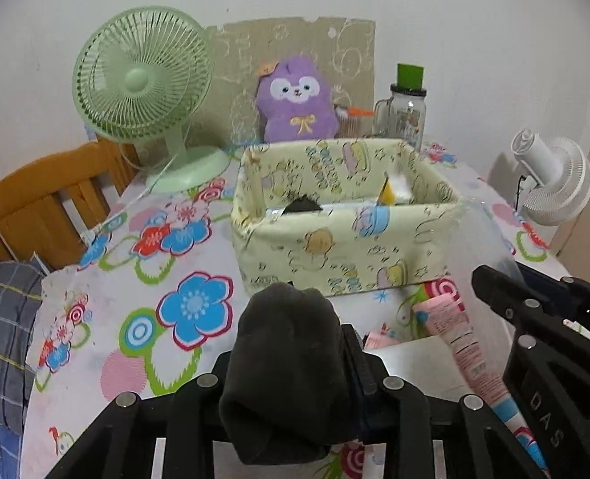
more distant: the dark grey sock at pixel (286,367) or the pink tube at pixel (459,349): The pink tube.
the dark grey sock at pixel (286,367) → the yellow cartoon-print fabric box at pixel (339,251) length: 14.7 cm.
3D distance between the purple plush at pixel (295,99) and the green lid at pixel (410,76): 22.3 cm.
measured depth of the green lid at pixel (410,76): 41.4 cm.
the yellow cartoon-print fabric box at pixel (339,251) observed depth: 20.9 cm.
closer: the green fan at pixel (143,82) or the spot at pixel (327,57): The green fan at pixel (143,82).
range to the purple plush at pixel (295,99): 45.2 cm.
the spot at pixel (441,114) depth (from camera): 58.9 cm.
